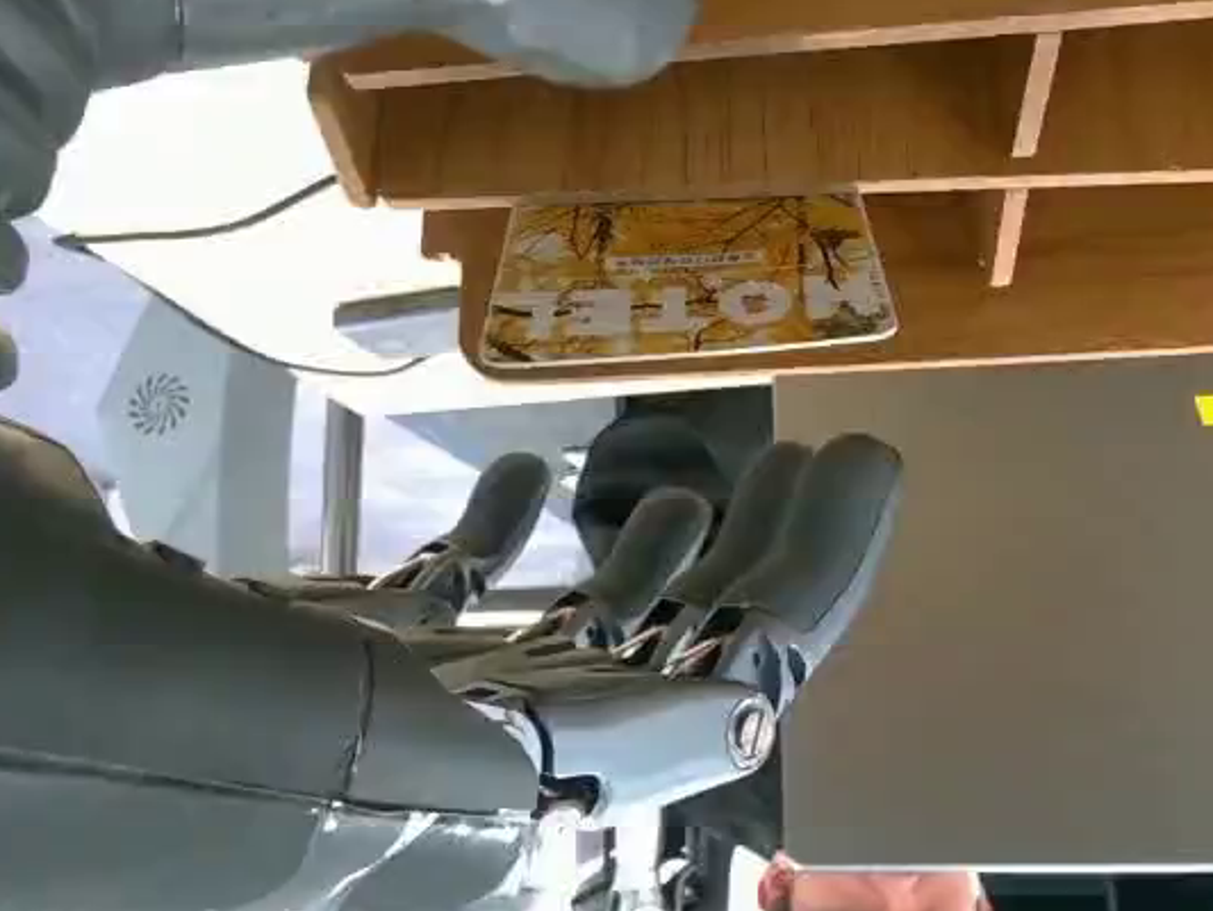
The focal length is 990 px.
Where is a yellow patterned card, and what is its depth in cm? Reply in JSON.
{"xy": [633, 278], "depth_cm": 13.6}
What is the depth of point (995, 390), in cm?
33.5
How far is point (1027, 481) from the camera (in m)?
0.314
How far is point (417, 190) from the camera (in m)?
0.150
